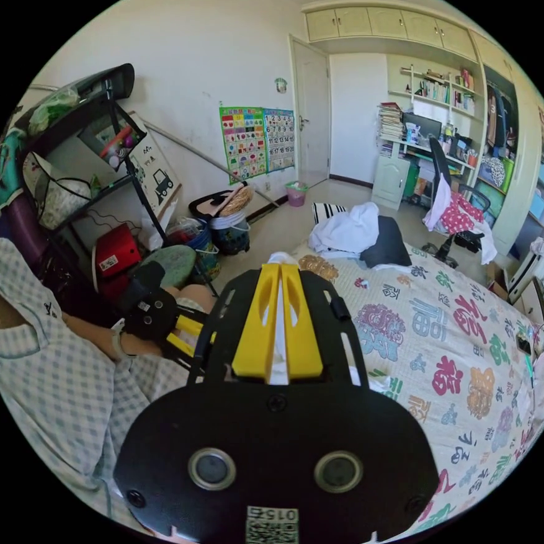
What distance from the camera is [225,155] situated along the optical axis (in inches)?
49.60

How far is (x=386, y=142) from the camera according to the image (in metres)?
1.47

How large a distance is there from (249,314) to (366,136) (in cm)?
282.6

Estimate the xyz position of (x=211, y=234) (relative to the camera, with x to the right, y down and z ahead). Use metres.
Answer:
(-0.450, -0.273, 1.225)

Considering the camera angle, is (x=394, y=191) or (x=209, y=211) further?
(x=394, y=191)

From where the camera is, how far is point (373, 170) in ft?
6.54

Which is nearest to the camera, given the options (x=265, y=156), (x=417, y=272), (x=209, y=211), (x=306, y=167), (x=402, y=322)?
(x=402, y=322)

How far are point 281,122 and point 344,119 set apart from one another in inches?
46.02

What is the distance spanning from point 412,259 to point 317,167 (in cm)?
222.1

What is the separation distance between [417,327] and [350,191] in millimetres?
2368

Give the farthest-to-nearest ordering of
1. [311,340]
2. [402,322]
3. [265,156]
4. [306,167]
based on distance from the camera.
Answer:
[306,167] > [265,156] > [402,322] > [311,340]

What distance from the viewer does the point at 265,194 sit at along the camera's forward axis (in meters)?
1.84

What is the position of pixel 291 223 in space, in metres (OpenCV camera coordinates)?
(0.206, -0.508, 1.773)

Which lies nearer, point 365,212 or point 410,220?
point 365,212

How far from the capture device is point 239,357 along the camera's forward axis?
0.06 meters

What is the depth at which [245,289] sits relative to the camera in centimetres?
9.6

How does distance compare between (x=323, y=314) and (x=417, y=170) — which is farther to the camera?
(x=417, y=170)

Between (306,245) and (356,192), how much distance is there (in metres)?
2.08

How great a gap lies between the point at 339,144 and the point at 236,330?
3020 mm

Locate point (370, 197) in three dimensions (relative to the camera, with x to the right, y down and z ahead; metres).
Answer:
(1.357, -1.029, 2.038)

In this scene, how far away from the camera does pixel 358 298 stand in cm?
54.5

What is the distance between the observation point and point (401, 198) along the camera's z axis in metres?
1.66

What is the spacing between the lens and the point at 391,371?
0.36 m
